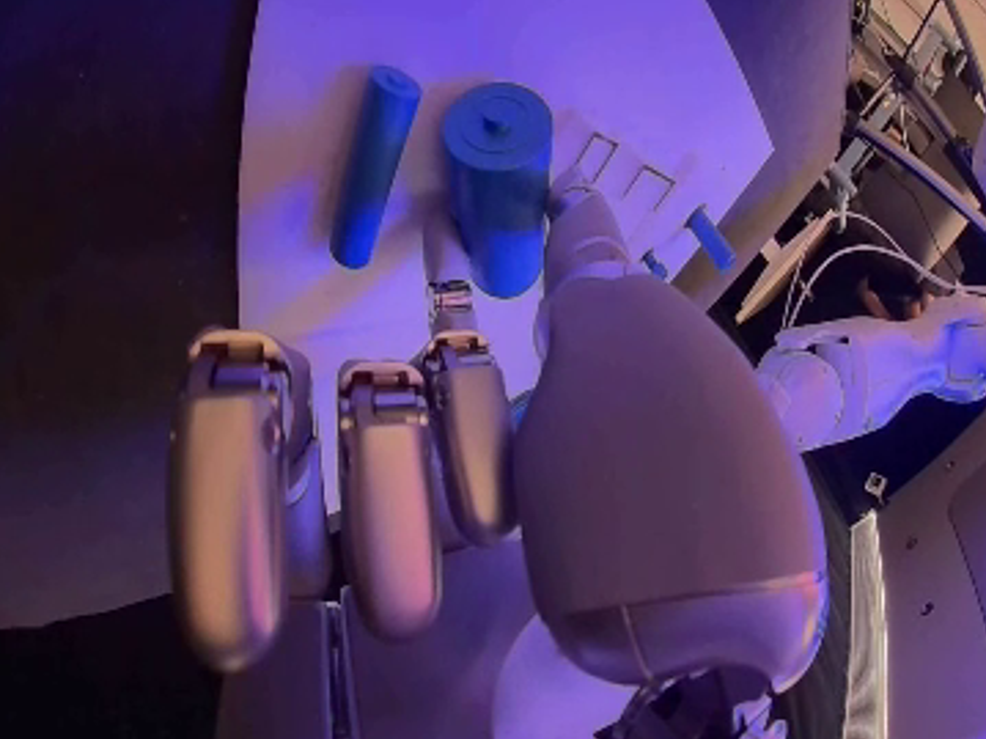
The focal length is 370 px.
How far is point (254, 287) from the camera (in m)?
0.106
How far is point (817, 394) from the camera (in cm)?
34.2
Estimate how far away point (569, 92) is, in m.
0.131
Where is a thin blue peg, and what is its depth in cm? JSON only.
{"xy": [374, 160], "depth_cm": 8.9}
